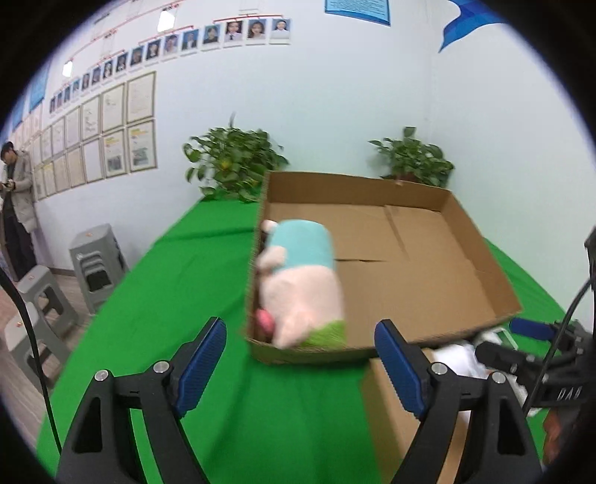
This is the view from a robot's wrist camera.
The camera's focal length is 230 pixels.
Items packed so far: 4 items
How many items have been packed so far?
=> 4 items have been packed so far.
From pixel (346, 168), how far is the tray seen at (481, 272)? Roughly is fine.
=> Roughly 105 cm.
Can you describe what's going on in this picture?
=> A robot gripper with blue-padded fingers is in front of a table covered in green cloth, where an open cardboard box holds a soft toy. Two leafy plants stand behind the box, and framed papers and portrait photos hang on the white wall. On the left, someone stands near some grey stools.
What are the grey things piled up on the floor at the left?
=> They are stacked grey stools.
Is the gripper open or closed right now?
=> The gripper is open.
